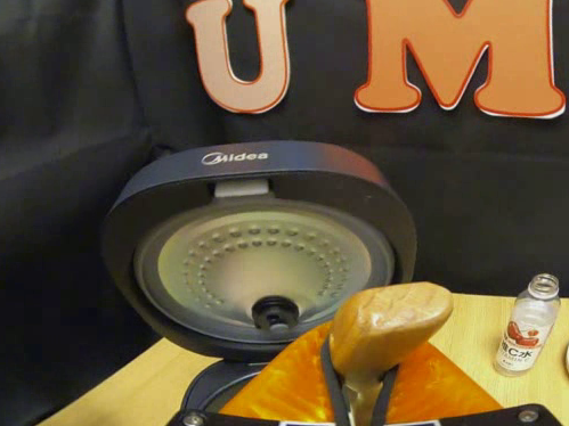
- In terms of depth, which comes first from the camera: the spot at pixel (196, 42) or the open rice cooker at (258, 250)?
= open rice cooker at (258, 250)
- Determine whether the spot at pixel (228, 64) or the small bottle at (523, 327) is closer to the camera.
= small bottle at (523, 327)
- Determine whether the spot at pixel (135, 257) is positioned at a distance of less than 0.5 metres from the camera.
= Yes
- Give me the range from the camera to the spot at pixel (479, 3). [meters] Number only.
= 0.421
- Please report the distance between the lens and the spot at pixel (209, 207). [meters] Number only.
= 0.210
